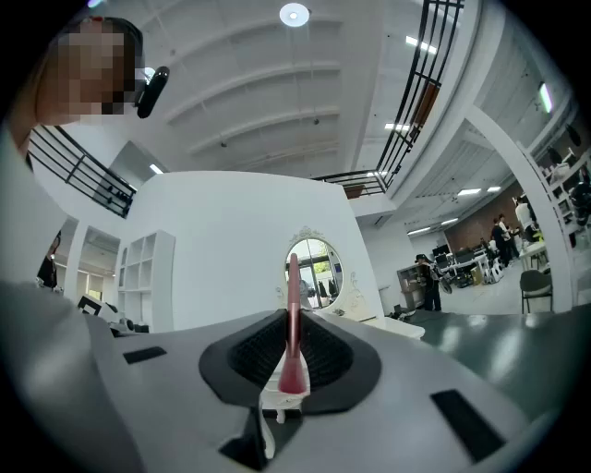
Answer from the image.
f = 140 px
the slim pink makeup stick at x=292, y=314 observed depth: 104 millimeters
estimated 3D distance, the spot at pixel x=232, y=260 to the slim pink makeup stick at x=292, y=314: 1192 millimeters
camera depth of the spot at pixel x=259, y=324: 76 millimeters
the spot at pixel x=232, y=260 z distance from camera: 1142 millimeters
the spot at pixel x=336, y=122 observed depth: 3736 millimeters
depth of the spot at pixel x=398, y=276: 3477 millimeters
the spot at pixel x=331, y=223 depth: 1193 millimeters
